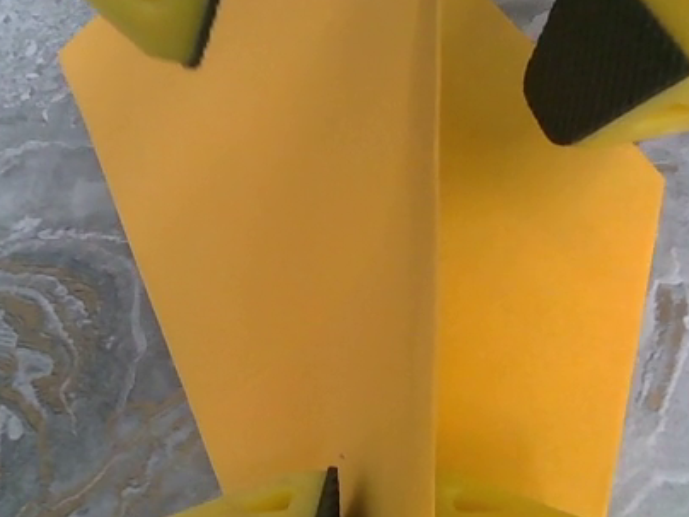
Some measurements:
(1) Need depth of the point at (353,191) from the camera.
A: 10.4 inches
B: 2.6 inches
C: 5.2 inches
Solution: C
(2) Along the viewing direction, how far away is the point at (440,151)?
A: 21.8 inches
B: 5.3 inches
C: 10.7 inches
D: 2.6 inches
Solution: B
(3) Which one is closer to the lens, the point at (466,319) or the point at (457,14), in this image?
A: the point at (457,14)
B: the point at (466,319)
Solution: B
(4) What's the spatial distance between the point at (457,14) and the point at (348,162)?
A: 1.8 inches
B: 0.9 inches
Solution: A
